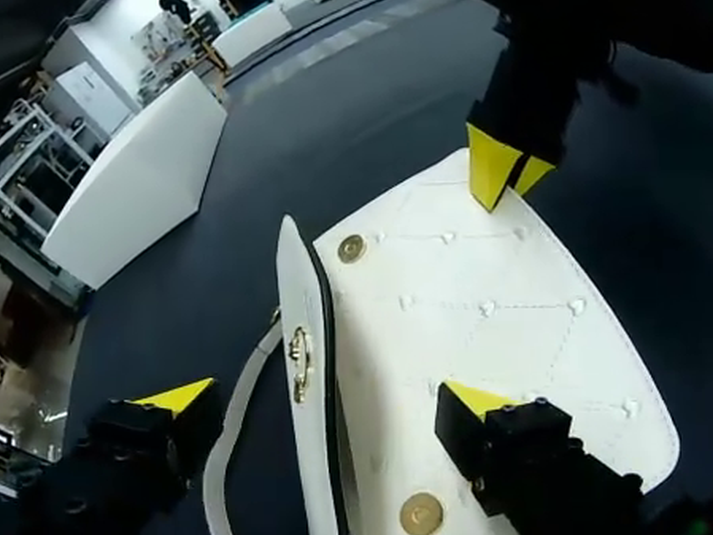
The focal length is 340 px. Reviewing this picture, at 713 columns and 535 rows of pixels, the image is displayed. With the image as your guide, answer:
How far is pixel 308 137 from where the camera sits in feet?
1.391

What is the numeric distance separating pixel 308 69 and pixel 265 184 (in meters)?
0.403

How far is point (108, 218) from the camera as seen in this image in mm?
410

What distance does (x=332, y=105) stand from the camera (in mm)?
453

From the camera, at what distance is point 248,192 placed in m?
0.408

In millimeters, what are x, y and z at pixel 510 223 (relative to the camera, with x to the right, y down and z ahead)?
(81, -23, 162)

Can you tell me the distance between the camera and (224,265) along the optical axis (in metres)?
0.340

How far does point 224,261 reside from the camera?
344 millimetres

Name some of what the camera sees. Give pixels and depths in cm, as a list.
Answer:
- strap [231,446]: 20.9 cm

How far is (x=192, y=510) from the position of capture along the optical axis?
186mm

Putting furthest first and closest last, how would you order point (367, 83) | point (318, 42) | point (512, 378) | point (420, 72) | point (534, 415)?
1. point (318, 42)
2. point (367, 83)
3. point (420, 72)
4. point (512, 378)
5. point (534, 415)

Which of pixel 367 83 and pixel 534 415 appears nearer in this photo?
pixel 534 415

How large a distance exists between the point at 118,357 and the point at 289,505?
32.2 cm

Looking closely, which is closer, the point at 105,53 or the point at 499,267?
the point at 499,267

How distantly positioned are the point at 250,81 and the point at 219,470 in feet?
3.107

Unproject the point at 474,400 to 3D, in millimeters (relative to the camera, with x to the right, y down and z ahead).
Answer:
(36, 40, 92)

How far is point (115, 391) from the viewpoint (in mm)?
311

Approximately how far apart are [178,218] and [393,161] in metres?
0.327
